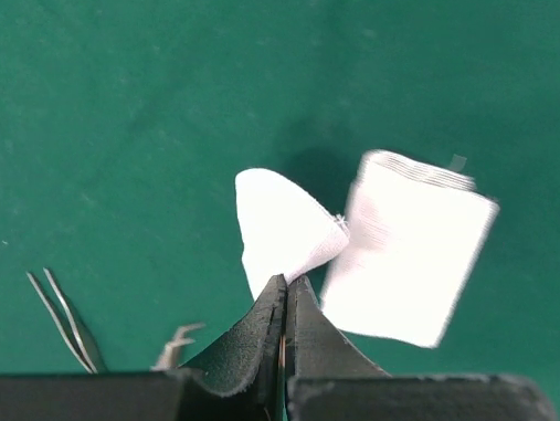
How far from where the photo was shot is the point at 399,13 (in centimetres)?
12.6

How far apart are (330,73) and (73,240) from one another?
154 mm

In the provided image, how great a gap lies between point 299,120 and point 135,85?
2.64 inches

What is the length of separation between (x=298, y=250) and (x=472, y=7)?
93mm

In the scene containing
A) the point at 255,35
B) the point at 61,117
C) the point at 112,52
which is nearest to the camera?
the point at 255,35

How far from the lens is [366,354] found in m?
0.185

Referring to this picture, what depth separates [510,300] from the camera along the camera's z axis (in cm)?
15.1

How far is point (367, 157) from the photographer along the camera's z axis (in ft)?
0.487

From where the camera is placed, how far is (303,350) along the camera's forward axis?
8.3 centimetres

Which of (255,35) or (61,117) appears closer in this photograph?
(255,35)

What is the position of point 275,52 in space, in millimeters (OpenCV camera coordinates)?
(-1, -53, 144)

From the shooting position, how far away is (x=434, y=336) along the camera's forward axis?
0.167 meters

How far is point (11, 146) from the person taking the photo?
0.207 m

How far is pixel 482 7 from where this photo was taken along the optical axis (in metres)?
0.117

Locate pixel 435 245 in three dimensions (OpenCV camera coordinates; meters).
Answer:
(0.057, 0.013, 0.153)

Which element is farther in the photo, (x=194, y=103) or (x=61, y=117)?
(x=61, y=117)

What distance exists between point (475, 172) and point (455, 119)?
0.019 metres

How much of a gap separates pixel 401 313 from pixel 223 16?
0.128 m

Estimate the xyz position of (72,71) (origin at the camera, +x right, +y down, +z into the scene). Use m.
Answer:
(-0.082, -0.056, 0.178)

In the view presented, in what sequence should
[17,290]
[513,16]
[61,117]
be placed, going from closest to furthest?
[513,16] < [61,117] < [17,290]

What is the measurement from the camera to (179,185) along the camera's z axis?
0.598 ft

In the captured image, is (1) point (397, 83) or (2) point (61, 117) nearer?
(1) point (397, 83)

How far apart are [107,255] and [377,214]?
0.443 feet
